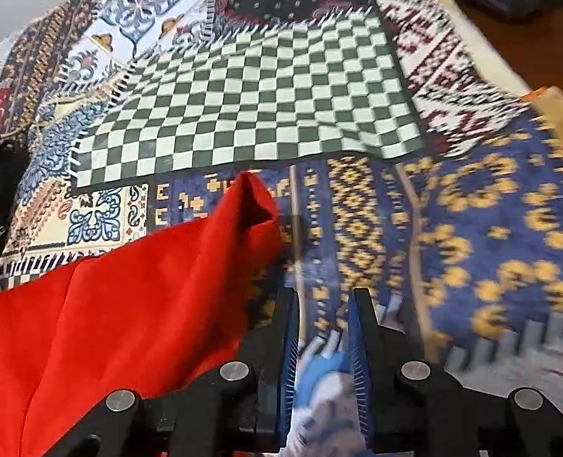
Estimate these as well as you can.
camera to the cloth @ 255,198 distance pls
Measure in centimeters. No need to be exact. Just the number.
18
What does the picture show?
A black two-fingered gripper is over a patterned, patchwork-style cloth with a piece of plain red fabric lying on it.
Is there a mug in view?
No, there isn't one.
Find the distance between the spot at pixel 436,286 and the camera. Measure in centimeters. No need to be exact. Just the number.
14
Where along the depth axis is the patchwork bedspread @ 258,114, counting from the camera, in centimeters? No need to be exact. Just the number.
27
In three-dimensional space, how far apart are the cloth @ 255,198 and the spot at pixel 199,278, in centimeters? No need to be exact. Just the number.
5
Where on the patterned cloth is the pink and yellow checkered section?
The checkered section is dark green and white, near the top.
